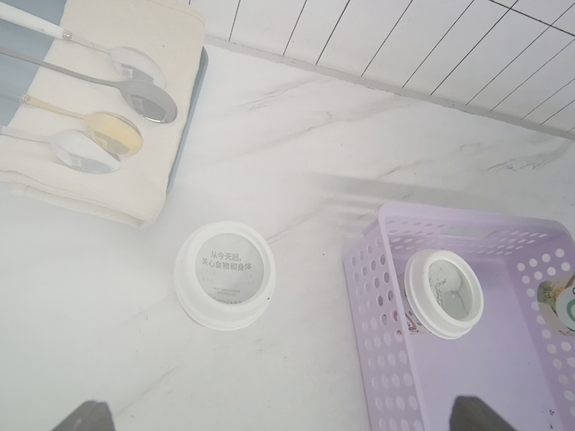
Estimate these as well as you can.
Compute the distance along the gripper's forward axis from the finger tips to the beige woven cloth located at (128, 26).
351mm.
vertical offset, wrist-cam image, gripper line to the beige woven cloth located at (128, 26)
Up by 78mm.
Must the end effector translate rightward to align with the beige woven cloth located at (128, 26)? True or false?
False.
